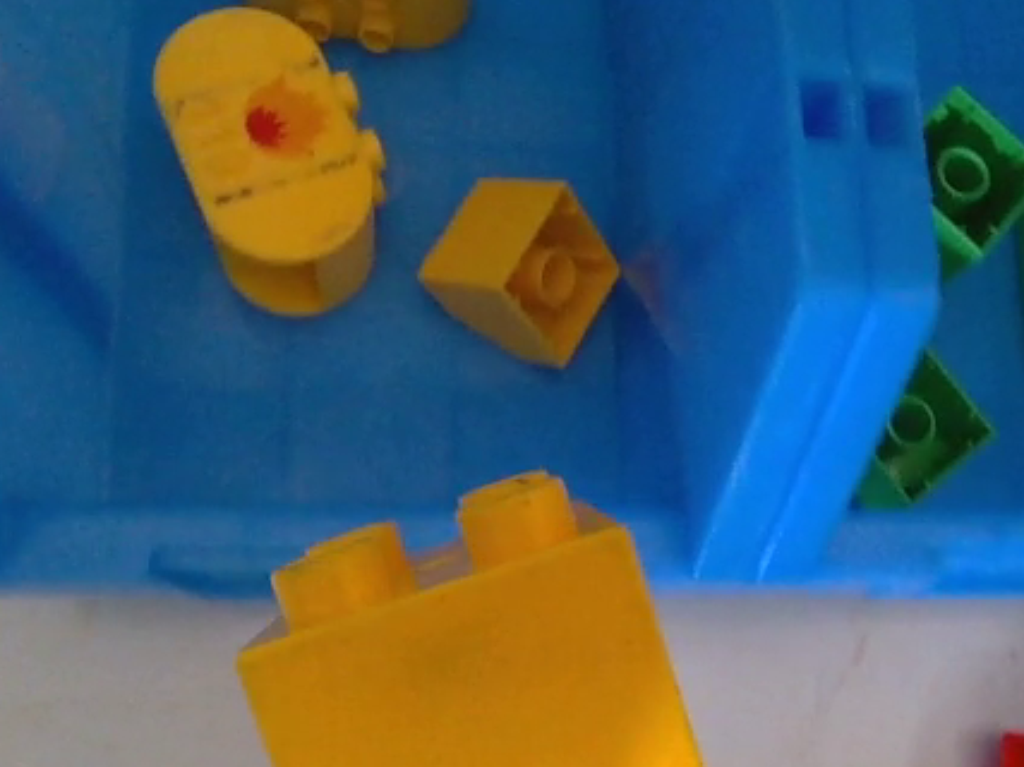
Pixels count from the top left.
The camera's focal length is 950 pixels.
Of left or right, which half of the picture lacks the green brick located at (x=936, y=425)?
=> left
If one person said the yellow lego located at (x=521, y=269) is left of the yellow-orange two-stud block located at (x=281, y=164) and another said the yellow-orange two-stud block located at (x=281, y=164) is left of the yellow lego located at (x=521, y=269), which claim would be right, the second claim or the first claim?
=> the second claim
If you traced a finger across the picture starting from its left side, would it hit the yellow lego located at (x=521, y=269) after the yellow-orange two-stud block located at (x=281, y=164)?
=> yes
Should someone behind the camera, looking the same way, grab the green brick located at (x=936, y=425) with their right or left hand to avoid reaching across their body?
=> right
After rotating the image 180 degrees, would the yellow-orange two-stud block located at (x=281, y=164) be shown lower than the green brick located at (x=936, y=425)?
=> yes
